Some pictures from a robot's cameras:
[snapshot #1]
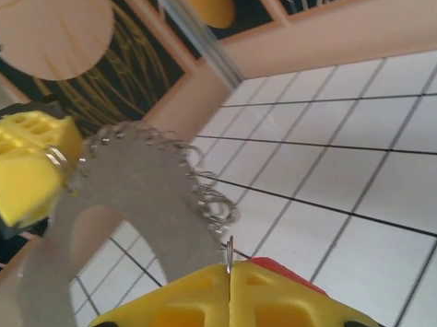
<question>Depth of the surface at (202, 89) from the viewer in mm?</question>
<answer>940 mm.</answer>
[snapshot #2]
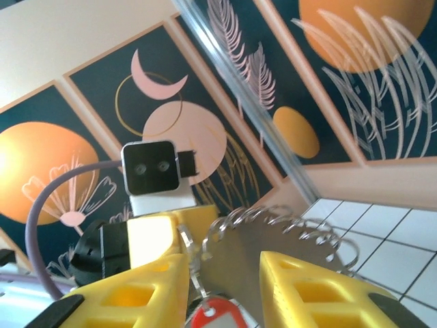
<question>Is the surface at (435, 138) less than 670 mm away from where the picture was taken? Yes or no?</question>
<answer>Yes.</answer>
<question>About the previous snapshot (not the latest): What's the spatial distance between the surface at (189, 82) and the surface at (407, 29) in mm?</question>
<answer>518 mm.</answer>
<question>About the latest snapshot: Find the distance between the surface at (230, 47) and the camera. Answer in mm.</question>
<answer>791 mm.</answer>
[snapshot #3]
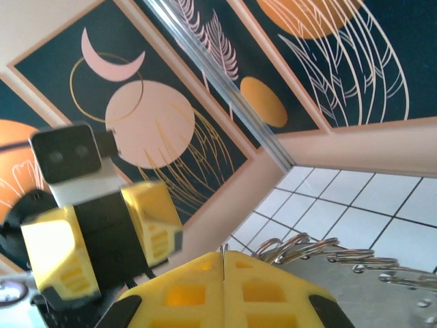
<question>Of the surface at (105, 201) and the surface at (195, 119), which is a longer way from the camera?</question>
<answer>The surface at (195, 119).</answer>
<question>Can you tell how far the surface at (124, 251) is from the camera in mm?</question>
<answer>200 mm.</answer>
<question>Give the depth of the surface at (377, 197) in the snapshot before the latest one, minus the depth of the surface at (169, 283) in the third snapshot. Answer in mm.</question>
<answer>600 mm.</answer>
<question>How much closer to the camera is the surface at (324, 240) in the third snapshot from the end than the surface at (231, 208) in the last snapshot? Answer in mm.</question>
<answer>450 mm.</answer>
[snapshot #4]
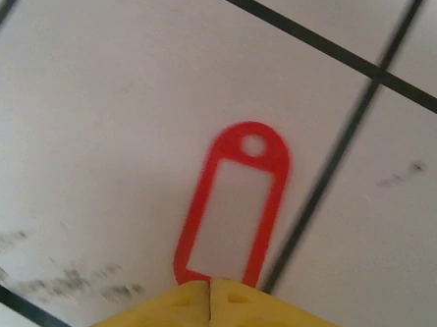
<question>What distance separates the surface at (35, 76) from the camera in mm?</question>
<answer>103 mm.</answer>
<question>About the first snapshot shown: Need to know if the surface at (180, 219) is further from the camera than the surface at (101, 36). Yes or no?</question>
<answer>No.</answer>
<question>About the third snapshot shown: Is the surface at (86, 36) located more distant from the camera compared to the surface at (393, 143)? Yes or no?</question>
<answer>Yes.</answer>
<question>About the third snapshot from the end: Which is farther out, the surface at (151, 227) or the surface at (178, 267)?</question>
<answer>The surface at (151, 227).</answer>
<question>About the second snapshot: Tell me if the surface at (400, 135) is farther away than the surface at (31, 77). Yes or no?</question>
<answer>No.</answer>
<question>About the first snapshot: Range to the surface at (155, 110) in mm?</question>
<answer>879 mm.</answer>
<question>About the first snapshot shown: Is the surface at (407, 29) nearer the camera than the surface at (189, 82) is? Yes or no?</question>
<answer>Yes.</answer>
